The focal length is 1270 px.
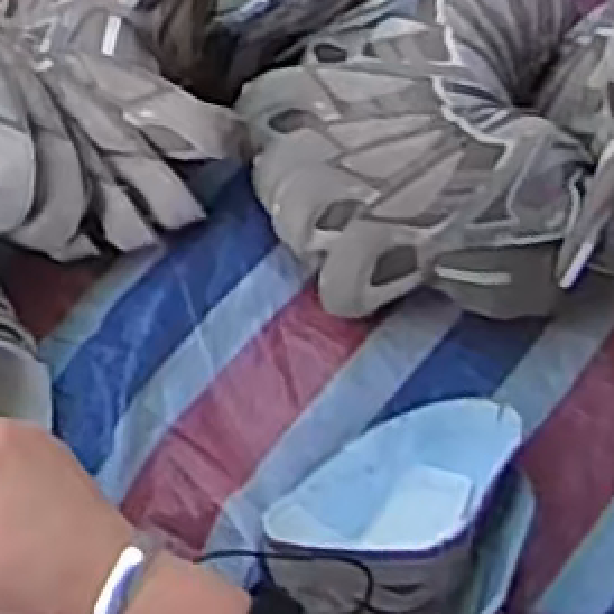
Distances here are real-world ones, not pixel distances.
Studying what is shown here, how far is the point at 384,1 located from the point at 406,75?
13.4 cm

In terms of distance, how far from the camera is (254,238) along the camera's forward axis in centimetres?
110.3

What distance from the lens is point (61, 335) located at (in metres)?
1.055

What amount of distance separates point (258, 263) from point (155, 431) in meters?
0.178

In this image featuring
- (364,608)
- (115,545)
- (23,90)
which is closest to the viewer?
(115,545)

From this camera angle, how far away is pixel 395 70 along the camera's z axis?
1.060 meters

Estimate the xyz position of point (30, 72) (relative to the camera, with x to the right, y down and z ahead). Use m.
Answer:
(-0.224, -0.190, 1.009)

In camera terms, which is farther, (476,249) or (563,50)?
(563,50)

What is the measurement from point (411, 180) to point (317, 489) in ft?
0.831

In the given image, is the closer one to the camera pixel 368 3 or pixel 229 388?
pixel 229 388

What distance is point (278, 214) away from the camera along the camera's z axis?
3.504 ft

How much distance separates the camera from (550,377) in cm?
107.4

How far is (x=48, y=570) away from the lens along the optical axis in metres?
0.460

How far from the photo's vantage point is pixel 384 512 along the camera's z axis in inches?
38.13

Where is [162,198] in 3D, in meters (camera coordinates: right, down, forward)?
(-0.118, -0.089, 1.034)

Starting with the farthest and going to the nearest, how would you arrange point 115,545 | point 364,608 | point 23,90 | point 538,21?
point 538,21 > point 23,90 > point 364,608 > point 115,545

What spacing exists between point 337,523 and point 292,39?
45.7 centimetres

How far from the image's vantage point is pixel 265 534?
94.9cm

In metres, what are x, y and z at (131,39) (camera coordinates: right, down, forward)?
(-0.145, -0.221, 1.031)

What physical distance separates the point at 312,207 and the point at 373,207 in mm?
54

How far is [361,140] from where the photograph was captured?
3.411ft

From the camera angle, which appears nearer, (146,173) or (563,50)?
(146,173)

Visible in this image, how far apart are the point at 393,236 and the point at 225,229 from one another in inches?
6.31
